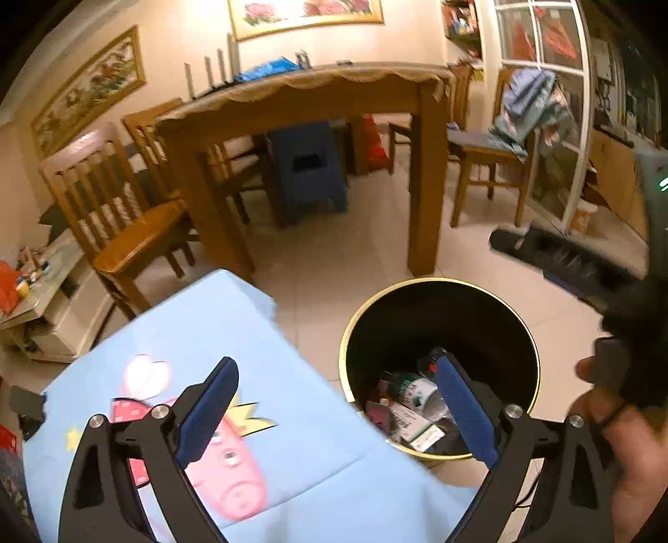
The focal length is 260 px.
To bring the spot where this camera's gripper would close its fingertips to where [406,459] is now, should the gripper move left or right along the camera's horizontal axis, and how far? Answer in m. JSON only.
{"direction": "right", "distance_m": 0.056}

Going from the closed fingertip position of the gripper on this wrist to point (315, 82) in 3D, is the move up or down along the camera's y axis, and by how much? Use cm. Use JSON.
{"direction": "up", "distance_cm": 54.6}

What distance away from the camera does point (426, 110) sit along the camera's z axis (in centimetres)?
55.3

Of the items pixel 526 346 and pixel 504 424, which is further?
pixel 526 346

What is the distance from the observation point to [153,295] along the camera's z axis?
112.6cm

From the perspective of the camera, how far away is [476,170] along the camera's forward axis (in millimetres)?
1705

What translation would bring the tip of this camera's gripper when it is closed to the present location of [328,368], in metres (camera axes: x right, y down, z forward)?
(-0.021, 0.209, 0.628)

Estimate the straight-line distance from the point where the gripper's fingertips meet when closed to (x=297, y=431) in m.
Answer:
0.114

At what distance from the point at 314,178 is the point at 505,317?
1.214 metres

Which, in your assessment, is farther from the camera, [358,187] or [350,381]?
[358,187]

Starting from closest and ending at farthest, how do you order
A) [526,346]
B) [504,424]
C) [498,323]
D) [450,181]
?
1. [504,424]
2. [526,346]
3. [498,323]
4. [450,181]

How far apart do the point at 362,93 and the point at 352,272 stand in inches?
27.60

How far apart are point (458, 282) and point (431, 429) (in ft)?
0.731

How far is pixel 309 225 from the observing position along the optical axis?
4.602 feet

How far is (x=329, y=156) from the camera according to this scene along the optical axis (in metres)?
1.231

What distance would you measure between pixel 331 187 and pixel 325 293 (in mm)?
666

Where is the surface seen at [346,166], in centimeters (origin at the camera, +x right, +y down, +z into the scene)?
(8.6, -97.4, 189.2)

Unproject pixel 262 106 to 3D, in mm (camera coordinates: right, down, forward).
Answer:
(-187, -464, 515)

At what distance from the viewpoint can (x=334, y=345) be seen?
81.6 centimetres

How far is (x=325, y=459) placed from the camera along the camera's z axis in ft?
0.571

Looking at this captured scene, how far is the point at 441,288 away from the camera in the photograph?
34.7 centimetres

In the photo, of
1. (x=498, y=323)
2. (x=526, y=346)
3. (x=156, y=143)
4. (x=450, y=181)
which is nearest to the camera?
(x=526, y=346)

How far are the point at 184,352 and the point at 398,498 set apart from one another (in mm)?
277

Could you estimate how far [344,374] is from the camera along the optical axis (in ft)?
0.849

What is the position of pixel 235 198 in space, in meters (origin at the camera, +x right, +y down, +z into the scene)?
(-0.616, -0.551, 1.421)

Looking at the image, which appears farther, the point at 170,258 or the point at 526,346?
the point at 170,258

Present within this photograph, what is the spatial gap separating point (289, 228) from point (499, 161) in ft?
3.842
